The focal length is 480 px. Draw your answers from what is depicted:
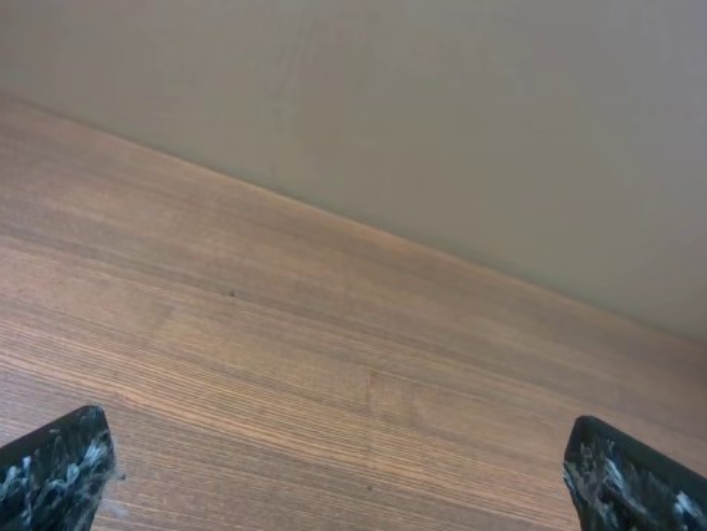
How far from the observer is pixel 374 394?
36.7 cm

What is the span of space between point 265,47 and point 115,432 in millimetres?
440

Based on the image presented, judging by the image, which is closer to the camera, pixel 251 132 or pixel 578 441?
pixel 578 441

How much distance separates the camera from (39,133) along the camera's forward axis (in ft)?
1.68

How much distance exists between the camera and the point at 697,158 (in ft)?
1.94

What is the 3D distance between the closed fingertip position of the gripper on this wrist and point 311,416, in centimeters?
24.3

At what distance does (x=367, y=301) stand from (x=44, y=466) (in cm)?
40.4

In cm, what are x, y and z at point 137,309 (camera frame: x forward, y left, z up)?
(34.9, 15.9, -3.2)

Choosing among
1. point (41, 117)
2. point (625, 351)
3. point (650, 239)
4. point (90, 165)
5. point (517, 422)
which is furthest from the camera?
point (650, 239)

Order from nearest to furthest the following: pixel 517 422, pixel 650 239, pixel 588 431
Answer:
pixel 588 431, pixel 517 422, pixel 650 239

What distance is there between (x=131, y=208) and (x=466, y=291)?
14.86 inches

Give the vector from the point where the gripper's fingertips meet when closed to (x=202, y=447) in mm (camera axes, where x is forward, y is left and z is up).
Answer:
(180, 86, -72)

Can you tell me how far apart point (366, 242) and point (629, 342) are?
1.220ft

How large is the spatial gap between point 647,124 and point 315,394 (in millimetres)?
515

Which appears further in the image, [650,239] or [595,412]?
[650,239]

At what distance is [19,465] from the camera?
0.07 meters

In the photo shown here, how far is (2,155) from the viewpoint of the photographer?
1.473 feet

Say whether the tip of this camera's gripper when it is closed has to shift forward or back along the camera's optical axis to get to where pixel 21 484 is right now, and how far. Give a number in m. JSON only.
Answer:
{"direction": "back", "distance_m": 0.026}

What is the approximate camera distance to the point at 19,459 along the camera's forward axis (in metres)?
0.07

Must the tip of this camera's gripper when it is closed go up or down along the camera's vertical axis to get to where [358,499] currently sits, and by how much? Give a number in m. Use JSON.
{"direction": "down", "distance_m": 0.106}

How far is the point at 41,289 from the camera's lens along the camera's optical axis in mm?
330

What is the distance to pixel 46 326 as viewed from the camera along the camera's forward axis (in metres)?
0.30

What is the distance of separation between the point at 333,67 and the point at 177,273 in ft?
1.00

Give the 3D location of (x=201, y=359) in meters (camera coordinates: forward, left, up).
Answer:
(0.331, 0.106, -0.065)

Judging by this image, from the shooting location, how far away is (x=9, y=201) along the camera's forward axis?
397 mm

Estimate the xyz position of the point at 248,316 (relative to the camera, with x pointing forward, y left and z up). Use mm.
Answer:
(388, 86, -41)

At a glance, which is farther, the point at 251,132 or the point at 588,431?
the point at 251,132
